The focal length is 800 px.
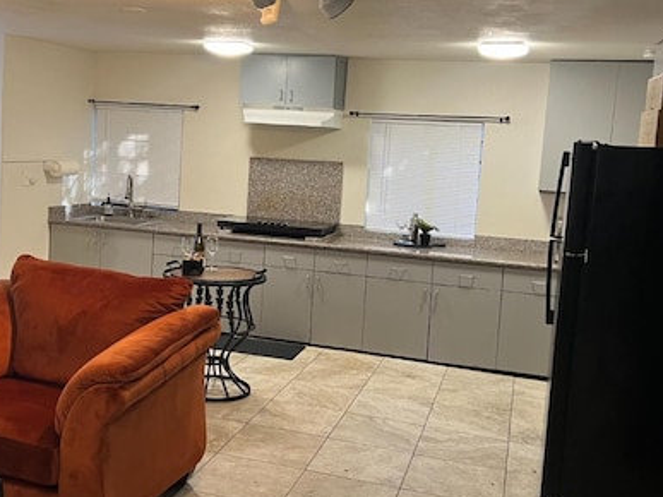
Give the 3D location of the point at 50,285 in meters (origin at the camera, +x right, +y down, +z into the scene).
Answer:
(-1.24, 0.16, 3.41)

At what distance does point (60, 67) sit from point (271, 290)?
8.39 ft

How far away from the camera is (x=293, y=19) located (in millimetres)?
4315

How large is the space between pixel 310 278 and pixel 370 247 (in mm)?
507

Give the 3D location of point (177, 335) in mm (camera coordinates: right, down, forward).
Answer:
(-604, 339, 3078)

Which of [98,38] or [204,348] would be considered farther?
[98,38]

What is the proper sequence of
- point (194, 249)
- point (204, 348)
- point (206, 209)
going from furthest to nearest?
point (206, 209) > point (194, 249) > point (204, 348)

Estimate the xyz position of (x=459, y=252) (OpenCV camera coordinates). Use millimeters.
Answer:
(935, 29, 5992)

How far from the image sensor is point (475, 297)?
18.6 feet

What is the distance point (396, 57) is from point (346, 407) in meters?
2.75

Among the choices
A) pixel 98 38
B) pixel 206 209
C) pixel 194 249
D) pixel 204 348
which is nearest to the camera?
pixel 204 348

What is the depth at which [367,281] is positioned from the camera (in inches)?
230

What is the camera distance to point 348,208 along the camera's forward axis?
6486mm

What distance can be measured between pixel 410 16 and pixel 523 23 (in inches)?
22.8

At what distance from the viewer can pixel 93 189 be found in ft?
23.0

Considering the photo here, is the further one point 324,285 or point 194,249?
point 324,285

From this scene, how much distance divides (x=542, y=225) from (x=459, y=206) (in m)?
0.61

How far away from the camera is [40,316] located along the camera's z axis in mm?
3342

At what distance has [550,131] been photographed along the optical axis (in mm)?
5782

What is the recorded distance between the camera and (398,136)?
6.33 m

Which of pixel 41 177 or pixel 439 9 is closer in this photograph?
pixel 439 9

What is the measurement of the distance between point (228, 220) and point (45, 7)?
2761mm

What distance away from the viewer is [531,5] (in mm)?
3645
